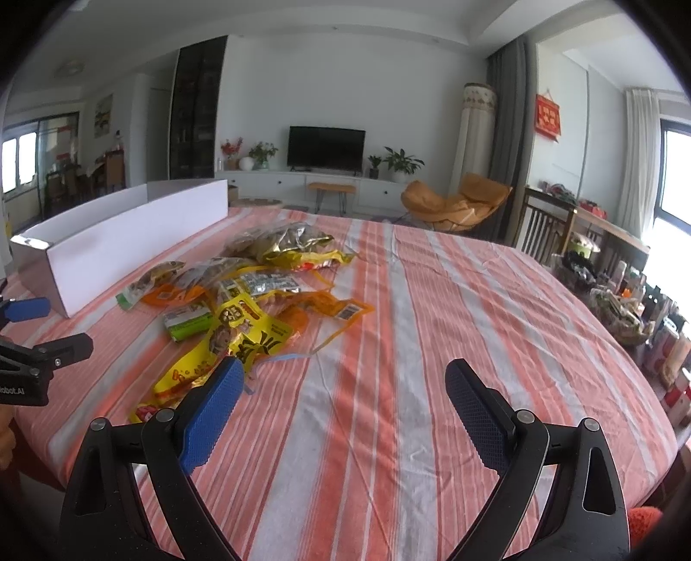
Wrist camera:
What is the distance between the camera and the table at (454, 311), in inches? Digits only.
12.6
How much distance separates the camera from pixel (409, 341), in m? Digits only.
0.261
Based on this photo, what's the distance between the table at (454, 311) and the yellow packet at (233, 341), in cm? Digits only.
26.2
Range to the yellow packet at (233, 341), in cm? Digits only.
18.7
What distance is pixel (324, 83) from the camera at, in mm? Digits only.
2354
